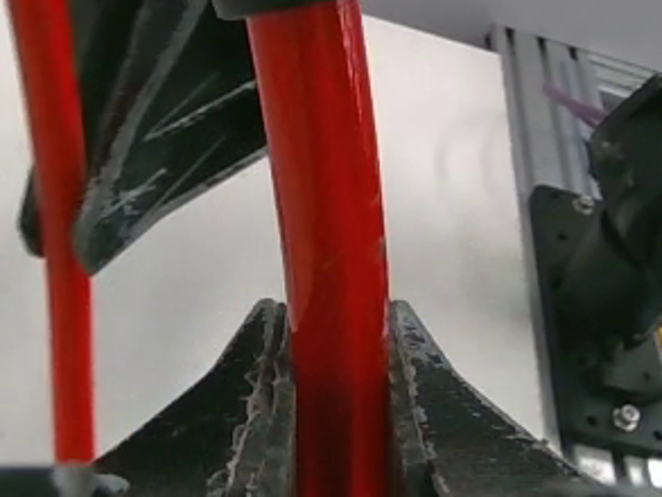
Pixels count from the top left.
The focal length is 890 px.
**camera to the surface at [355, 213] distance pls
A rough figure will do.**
approximately 10 centimeters

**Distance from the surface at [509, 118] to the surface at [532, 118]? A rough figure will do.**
approximately 2 centimeters

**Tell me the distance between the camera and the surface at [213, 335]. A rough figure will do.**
approximately 45 centimeters

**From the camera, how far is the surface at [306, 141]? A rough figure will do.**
approximately 10 centimeters

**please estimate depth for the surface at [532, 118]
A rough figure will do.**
approximately 67 centimeters

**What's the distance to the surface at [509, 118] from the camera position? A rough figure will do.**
approximately 66 centimeters

